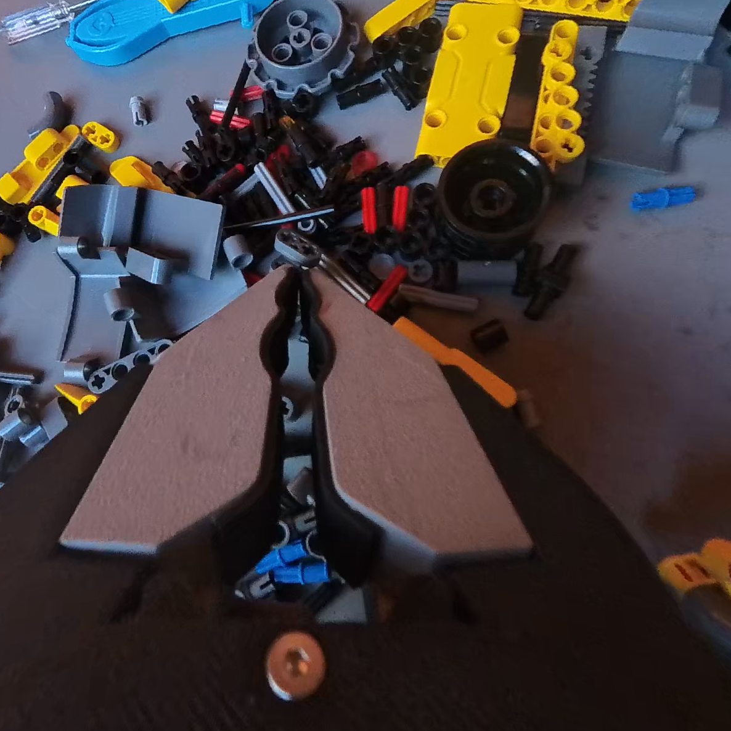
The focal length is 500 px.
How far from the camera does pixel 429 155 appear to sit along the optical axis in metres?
0.155

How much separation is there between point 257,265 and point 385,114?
0.224 feet

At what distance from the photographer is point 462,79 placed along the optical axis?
0.156m

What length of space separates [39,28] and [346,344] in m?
0.204

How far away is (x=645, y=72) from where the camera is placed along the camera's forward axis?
6.17 inches

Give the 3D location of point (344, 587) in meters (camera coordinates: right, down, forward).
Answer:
(-0.008, 0.060, 0.146)

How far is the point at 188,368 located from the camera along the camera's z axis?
0.091 m

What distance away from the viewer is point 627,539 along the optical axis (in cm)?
7.4

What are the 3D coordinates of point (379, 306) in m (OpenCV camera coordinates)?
(0.003, -0.019, 0.151)

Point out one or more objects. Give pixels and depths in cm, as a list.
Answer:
- black wheel (494,195): 14.7 cm
- grey toothed wheel (301,42): 16.3 cm

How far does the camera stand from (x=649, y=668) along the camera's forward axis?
0.061m

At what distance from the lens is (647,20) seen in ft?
0.493

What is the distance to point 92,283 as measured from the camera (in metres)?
0.161
